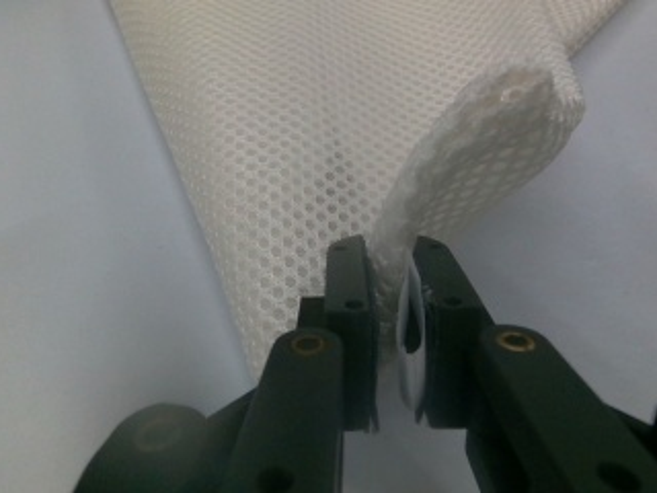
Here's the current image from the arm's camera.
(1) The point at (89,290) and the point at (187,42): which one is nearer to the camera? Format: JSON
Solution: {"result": "point at (89,290)"}
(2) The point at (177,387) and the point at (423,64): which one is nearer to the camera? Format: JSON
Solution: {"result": "point at (177,387)"}
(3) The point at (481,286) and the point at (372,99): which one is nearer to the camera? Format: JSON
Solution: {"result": "point at (481,286)"}
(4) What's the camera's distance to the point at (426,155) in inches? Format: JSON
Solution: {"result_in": 3.8}
